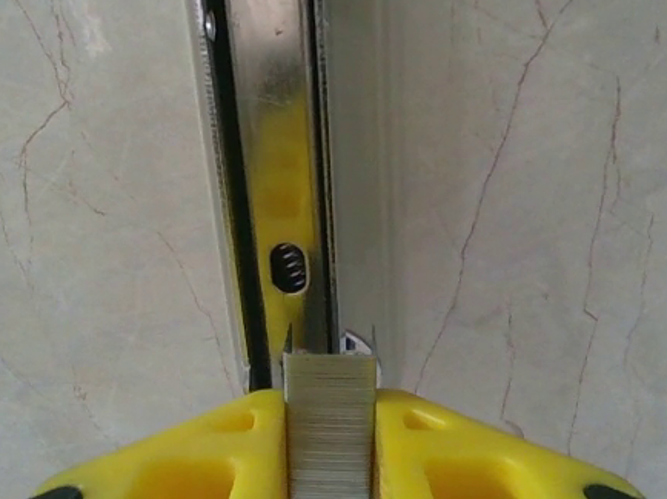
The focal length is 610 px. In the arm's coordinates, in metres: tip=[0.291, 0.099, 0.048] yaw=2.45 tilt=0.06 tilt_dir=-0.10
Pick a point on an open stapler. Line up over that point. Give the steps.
Open stapler: at (274, 103)
Spot straight below the gripper: (329, 424)
Gap right in the image ≈ -0.007 m
Gap up in the image ≈ 0.048 m
Image right, in the arm's axes = (cos(yaw), sin(yaw)) = (cos(2.45), sin(2.45)) = (-0.770, 0.638)
Image up, in the arm's axes = (-sin(yaw), cos(yaw)) = (-0.638, -0.770)
Move = gap right × image right + gap up × image up = -0.007 × (-0.770, 0.638) + 0.048 × (-0.638, -0.770) = (-0.025, -0.041) m
Goal = tip + move = (0.291, 0.099) + (-0.025, -0.041) = (0.266, 0.058) m
Length of the move = √((-0.025)² + (-0.041)²) = 0.048 m
Lined up before the move (within 0.02 m)? 0.048 ≥ 0.02, so no
